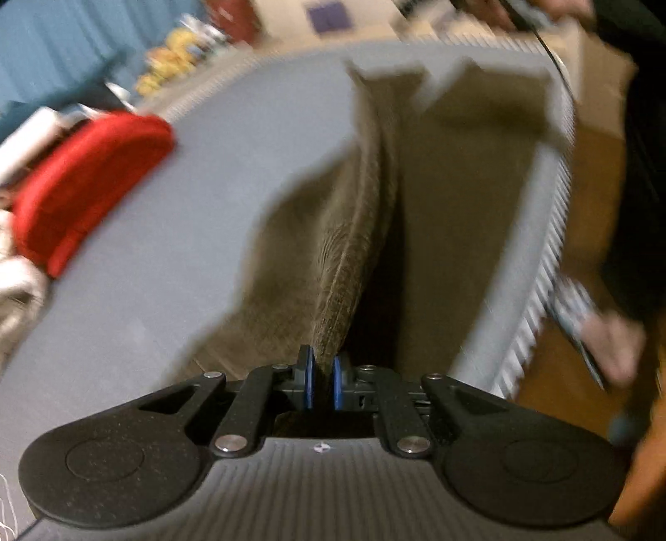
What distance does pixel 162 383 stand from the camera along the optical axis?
32.3 cm

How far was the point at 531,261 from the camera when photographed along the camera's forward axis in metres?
0.27

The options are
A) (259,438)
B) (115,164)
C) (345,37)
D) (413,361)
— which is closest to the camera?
(259,438)

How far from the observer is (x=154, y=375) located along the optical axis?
33.5cm

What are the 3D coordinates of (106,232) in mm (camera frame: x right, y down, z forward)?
(-599, -136, 685)

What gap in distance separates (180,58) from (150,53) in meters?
0.48

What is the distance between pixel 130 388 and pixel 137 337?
0.268ft

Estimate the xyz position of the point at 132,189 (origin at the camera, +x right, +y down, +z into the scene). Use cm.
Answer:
(-57.2, -27.1, 75.8)

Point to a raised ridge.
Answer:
[354,258]

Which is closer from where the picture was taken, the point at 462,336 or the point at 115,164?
the point at 462,336

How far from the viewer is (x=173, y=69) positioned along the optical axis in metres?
1.22

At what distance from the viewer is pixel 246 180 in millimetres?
553

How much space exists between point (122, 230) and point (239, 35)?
140.0 centimetres

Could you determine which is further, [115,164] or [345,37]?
[345,37]

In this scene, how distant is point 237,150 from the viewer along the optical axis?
66.2 centimetres

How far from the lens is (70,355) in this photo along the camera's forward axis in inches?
16.77

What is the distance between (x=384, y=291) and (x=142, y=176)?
2.743 feet

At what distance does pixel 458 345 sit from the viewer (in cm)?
24.4
